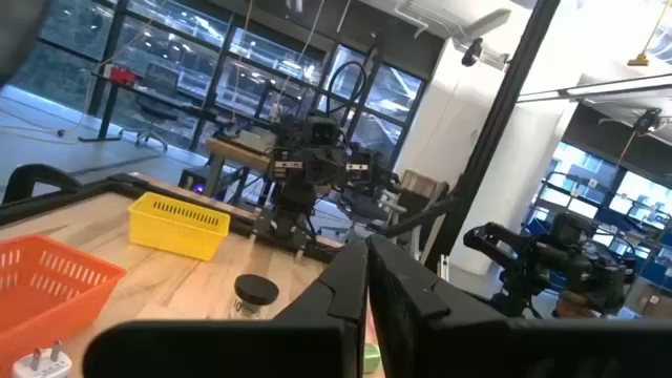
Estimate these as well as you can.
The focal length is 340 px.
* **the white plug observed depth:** 25 cm
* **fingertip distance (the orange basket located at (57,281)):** 40 cm
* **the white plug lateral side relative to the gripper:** left
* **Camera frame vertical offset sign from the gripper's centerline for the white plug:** down
